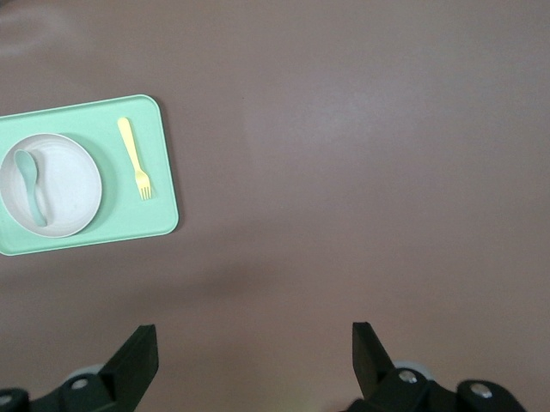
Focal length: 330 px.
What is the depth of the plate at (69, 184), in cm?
63.5
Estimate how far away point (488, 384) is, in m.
0.095
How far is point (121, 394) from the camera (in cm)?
11.5
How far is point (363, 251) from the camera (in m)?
0.637
